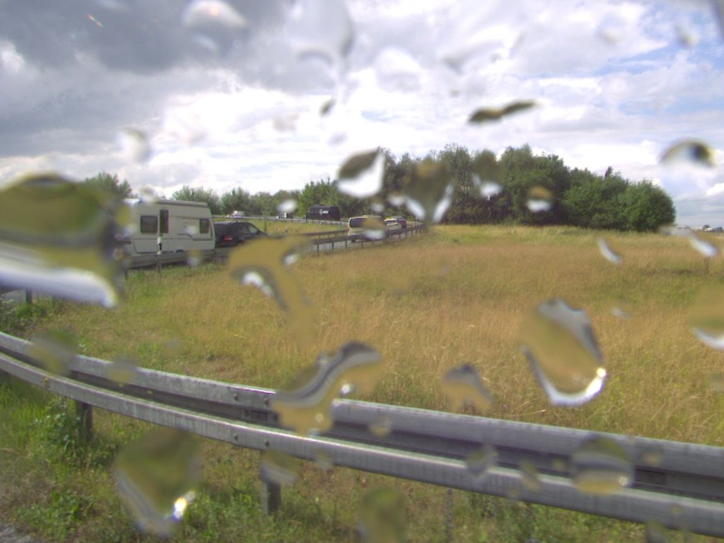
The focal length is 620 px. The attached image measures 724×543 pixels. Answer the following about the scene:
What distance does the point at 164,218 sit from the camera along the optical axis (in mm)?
26512

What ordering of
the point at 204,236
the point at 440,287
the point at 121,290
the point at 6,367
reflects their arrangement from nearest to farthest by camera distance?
the point at 6,367 < the point at 121,290 < the point at 440,287 < the point at 204,236

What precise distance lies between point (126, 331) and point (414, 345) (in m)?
5.01

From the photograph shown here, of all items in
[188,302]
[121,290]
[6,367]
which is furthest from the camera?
[121,290]

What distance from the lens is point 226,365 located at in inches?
337

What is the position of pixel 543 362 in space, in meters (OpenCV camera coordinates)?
(2.50, 1.21, 8.36)

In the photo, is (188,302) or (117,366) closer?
(117,366)

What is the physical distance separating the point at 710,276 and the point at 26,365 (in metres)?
24.0

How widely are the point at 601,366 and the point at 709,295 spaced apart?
13.5m

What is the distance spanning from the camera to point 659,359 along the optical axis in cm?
775

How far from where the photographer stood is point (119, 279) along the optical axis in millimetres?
19014

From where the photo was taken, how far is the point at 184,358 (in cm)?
889

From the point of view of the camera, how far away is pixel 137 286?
1666 centimetres

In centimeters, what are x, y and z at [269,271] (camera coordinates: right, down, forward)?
(-327, 0, 2293)

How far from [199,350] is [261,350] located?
0.98 metres

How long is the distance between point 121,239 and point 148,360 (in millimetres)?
17342

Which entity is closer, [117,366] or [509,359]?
[117,366]

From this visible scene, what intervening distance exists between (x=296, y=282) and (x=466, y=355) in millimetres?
11773

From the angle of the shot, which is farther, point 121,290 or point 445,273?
point 445,273

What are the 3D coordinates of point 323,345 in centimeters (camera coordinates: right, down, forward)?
(-51, 98, 872)

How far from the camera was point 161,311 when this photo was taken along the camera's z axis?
1322 centimetres

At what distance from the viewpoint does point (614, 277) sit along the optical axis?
77.6 ft

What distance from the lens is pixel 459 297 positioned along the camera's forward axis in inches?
764
